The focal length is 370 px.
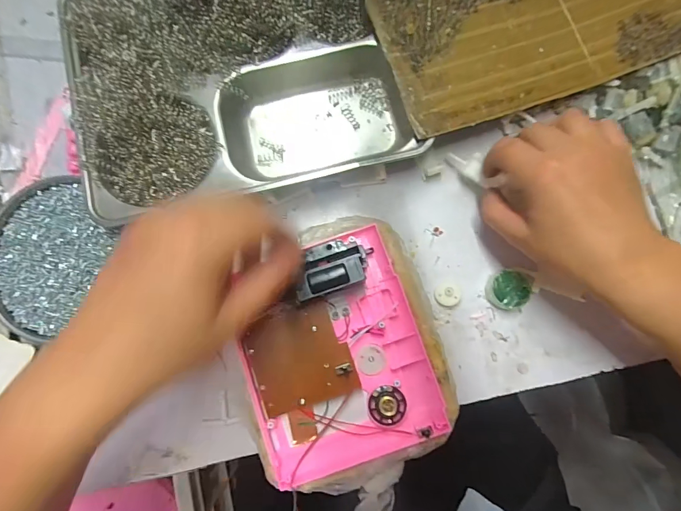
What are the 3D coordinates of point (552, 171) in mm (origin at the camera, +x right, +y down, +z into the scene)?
(131, -52, 228)

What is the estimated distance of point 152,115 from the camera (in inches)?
11.66

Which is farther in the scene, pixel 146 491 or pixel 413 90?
pixel 146 491

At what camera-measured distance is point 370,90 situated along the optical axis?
13.40 inches

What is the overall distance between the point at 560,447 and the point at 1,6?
3.506 feet

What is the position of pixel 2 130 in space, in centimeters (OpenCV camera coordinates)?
(-31.2, -11.5, 34.1)

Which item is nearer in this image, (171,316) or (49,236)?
(171,316)

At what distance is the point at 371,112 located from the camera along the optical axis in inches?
13.34

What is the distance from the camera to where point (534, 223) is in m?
0.248

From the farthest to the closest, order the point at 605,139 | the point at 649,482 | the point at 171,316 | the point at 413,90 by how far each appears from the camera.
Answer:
the point at 649,482
the point at 413,90
the point at 605,139
the point at 171,316

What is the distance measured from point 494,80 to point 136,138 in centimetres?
29.4

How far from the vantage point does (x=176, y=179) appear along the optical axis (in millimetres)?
299

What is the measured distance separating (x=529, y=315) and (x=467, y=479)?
0.573 ft

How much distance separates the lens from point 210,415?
1.015 ft

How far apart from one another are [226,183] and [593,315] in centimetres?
33.2

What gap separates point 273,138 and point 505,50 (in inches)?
8.34

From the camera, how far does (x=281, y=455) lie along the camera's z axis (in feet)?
0.908

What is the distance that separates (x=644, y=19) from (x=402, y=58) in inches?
8.70

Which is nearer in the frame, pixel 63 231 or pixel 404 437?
pixel 404 437

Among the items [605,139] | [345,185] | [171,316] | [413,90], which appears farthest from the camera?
[345,185]

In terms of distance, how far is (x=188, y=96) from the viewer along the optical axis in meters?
0.302

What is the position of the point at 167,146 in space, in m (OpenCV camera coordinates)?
(-0.140, -0.088, 0.299)

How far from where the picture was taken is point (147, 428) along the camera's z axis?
1.007ft
